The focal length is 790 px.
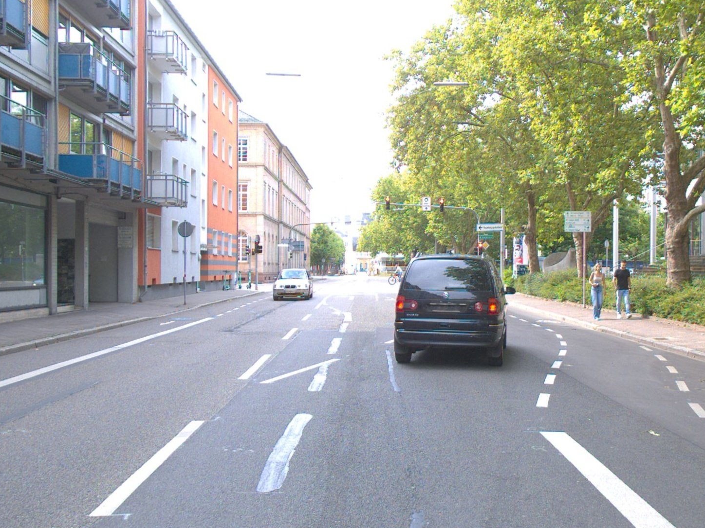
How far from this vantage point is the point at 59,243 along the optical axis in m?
23.6

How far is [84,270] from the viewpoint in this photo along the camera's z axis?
25.8 metres

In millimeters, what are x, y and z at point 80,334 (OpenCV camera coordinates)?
(-6275, 1548, 18642)

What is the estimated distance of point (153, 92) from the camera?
3444cm

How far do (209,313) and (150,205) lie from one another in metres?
5.17

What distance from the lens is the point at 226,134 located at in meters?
49.7

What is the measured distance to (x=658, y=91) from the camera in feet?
74.4

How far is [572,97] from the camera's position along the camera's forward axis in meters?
24.1

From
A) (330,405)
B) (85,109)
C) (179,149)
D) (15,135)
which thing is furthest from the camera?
(179,149)

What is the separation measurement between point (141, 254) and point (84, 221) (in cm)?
596

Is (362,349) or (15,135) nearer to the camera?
(362,349)

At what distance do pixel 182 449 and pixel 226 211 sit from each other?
43.7 meters

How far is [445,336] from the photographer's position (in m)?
11.7

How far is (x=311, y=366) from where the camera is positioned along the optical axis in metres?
12.4

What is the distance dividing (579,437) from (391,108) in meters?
33.0

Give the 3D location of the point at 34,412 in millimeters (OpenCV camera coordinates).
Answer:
(-3471, 1552, 8854)

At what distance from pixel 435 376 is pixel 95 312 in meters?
17.3

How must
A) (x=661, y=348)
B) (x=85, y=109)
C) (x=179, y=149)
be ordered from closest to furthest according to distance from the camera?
(x=661, y=348) → (x=85, y=109) → (x=179, y=149)

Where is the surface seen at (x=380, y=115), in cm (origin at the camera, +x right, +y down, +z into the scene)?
(140, -698, 3884)

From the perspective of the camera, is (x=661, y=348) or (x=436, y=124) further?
(x=436, y=124)

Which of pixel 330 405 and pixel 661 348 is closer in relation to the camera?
pixel 330 405

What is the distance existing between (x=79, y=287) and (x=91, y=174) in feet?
13.4

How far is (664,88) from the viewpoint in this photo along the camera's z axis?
2256cm
